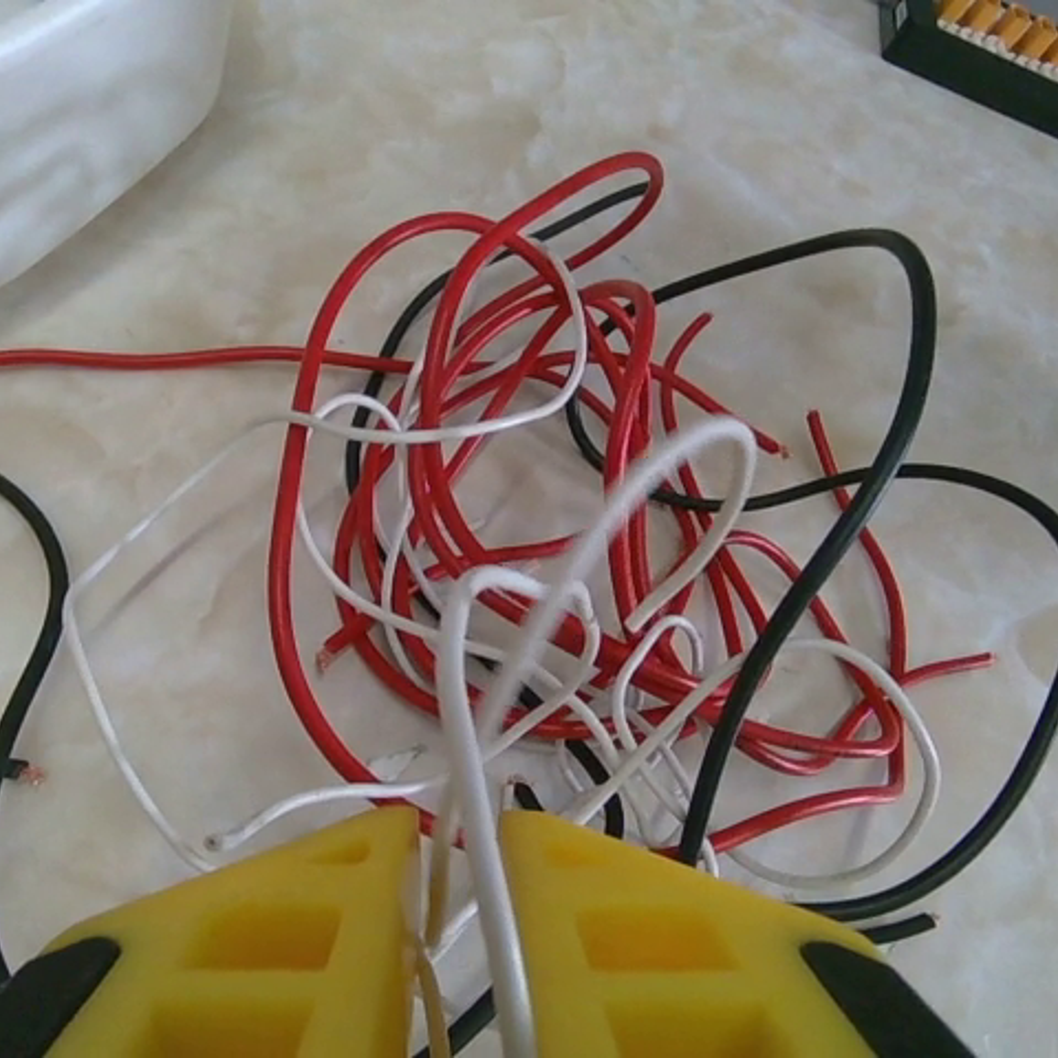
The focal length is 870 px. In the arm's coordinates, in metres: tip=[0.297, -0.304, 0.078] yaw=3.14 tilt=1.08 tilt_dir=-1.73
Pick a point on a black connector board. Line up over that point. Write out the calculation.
Black connector board: pixel (948, 56)
Where the gripper would land: (355, 947)
Error right in the picture ≈ 0.231 m
Error up in the picture ≈ 0.363 m
Picture right, in the arm's axes = (cos(yaw), sin(yaw)) = (cos(3.14), sin(3.14)) = (-1.000, 0.002)
Picture up, in the arm's axes = (-sin(yaw), cos(yaw)) = (-0.002, -1.000)
Move = error right · picture right + error up · picture up = 0.231 · (-1.000, 0.002) + 0.363 · (-0.002, -1.000) = (-0.232, -0.363) m
Goal = tip + move = (0.297, -0.304) + (-0.232, -0.363) = (0.065, -0.667) m
Length of the move = √((-0.232)² + (-0.363)²) = 0.431 m
Lined up before moving (within 0.02 m)? 0.431 ≥ 0.02, so no
